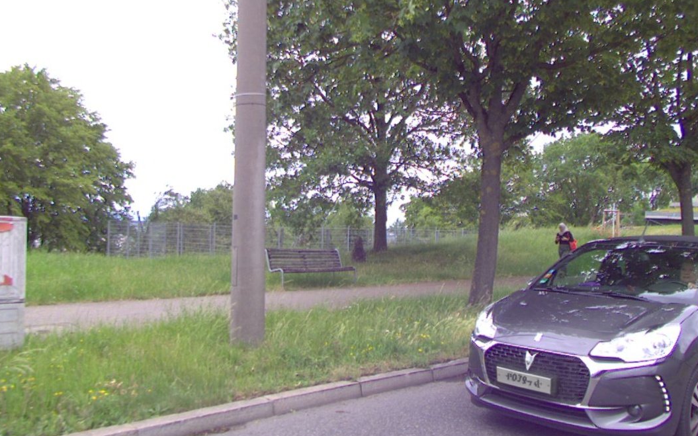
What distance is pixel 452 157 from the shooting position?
20377mm

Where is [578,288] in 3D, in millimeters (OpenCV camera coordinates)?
(1817, 540, 5304)

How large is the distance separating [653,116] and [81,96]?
4035cm

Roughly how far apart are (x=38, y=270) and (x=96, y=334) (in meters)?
6.20

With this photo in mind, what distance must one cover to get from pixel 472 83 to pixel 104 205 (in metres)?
48.0

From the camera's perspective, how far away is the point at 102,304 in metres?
10.0

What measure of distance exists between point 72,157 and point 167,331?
38.9 metres

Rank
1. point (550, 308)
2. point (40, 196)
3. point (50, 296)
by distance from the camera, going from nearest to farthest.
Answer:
point (550, 308) → point (50, 296) → point (40, 196)

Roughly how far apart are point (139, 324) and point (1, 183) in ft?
116

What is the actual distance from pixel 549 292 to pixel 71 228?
133ft

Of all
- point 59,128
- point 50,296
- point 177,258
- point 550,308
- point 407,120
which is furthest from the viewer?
point 59,128

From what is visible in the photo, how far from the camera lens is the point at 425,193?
22649 mm

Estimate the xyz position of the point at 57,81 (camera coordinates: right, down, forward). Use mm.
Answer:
(-21607, -9727, 47668)

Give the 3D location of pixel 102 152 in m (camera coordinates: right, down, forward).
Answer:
(-17.02, -4.34, 44.62)

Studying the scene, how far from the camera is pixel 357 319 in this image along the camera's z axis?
28.8ft

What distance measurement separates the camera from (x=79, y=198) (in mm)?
46330

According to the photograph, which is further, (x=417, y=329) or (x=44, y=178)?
(x=44, y=178)

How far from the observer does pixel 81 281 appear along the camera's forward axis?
441 inches

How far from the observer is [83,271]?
11741 mm

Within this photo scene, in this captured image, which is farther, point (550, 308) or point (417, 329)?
point (417, 329)

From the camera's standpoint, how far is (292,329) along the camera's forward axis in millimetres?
7966

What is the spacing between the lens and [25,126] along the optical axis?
1665 inches

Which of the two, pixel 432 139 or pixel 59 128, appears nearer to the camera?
pixel 432 139
